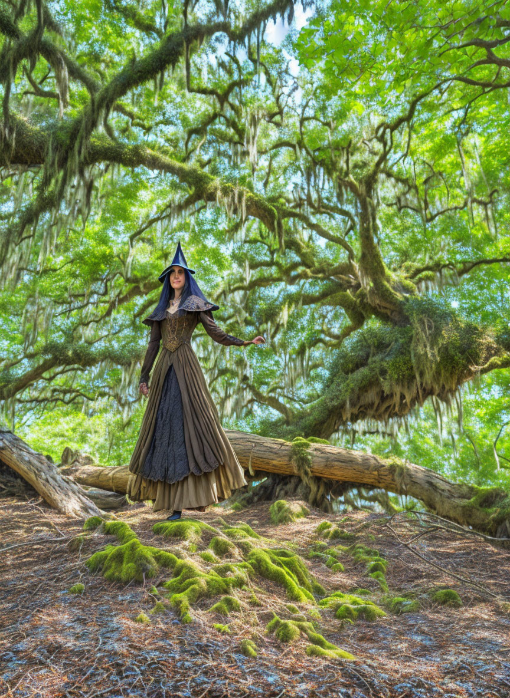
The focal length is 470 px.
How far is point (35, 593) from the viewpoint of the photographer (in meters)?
2.63

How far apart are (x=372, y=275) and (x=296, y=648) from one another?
7997mm

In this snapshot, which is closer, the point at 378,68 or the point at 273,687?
the point at 273,687

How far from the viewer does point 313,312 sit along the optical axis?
12.8 metres

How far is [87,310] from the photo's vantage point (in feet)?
42.4

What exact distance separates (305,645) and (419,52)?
5.03m

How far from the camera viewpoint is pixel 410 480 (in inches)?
268

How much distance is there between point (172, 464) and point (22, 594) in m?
1.63

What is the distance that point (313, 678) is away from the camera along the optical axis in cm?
183

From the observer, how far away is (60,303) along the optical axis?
1259 cm

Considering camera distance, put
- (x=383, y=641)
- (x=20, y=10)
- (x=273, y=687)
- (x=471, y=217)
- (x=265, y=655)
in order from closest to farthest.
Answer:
(x=273, y=687) → (x=265, y=655) → (x=383, y=641) → (x=20, y=10) → (x=471, y=217)

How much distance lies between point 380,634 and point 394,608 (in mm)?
631

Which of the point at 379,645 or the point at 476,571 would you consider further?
the point at 476,571

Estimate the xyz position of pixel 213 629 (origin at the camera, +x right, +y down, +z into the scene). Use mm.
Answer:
(-194, 1333, 2217)

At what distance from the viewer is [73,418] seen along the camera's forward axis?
18578mm

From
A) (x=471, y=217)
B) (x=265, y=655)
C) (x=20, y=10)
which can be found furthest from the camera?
(x=471, y=217)

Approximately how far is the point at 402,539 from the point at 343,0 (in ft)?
21.3

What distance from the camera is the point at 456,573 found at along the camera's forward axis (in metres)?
4.06

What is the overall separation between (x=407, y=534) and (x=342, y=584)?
2.05m

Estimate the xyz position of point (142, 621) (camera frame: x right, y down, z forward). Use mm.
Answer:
(-527, 1279, 2191)

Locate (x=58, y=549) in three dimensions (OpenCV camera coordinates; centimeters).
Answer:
(-142, 145, 338)

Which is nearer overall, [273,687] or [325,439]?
[273,687]

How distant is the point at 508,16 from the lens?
4.32m
